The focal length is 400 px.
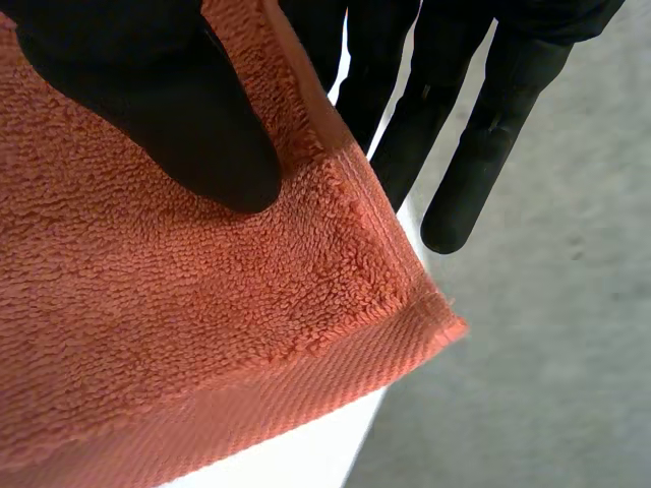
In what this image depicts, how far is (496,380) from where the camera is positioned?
658mm

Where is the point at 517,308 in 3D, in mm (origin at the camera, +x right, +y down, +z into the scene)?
(297, 103, 608)

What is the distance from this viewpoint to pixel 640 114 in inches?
18.66

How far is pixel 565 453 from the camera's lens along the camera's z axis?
2.123 ft

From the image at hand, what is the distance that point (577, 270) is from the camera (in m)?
0.556

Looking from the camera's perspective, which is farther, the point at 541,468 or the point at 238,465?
the point at 541,468

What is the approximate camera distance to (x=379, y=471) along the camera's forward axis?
835mm

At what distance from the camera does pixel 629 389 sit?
576 mm

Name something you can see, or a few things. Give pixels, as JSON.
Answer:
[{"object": "towel", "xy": [174, 337]}]

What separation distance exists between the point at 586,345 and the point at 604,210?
0.202 metres

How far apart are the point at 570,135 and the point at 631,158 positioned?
0.074 meters

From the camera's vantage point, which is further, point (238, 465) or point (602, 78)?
point (602, 78)

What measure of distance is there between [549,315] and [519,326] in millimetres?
47

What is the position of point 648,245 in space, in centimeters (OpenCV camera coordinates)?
(42.1, 0.6, 51.1)

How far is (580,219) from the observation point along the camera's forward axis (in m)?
0.535

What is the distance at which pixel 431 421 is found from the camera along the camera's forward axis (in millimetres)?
739

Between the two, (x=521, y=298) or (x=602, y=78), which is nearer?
(x=602, y=78)

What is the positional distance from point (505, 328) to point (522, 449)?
9.16 inches
